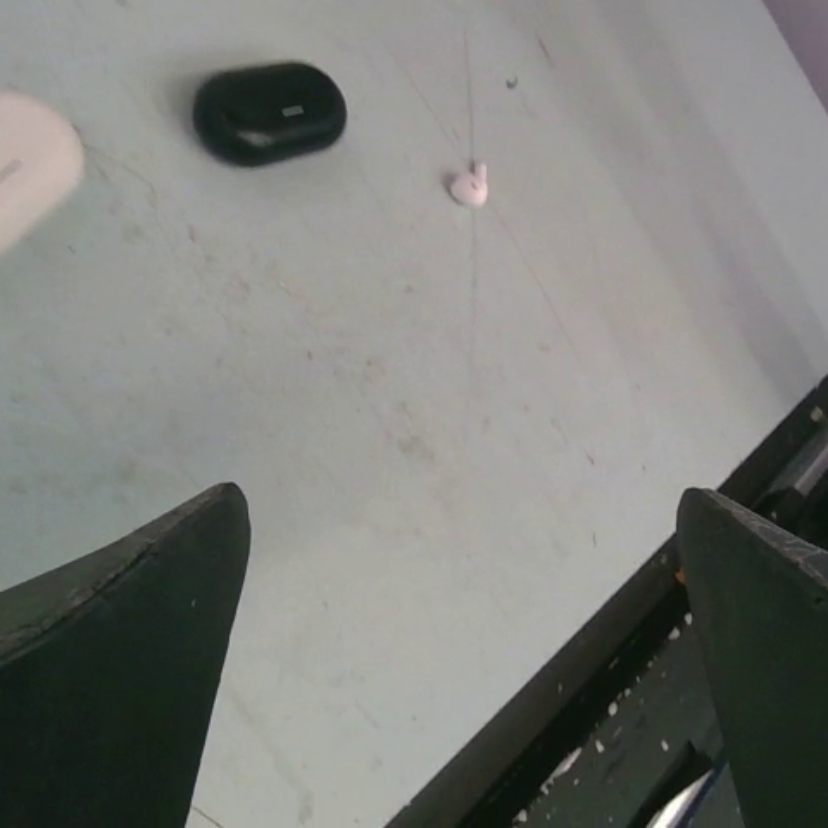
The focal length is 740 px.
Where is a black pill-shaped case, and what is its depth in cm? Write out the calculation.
Position in the image: (268, 107)
Endpoints: (196, 126), (344, 101)
Size in the image = sqrt((344 - 196)^2 + (126 - 101)^2) = 150 px
Real size: about 6.3 cm
Distance = focal length * real size / size in the image = 740 * 6.3 / 150 = 31.1 cm
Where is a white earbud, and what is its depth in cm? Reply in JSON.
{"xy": [471, 181], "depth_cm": 35.7}
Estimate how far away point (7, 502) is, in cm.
22.2
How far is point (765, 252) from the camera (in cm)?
50.8
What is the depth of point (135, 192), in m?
0.273
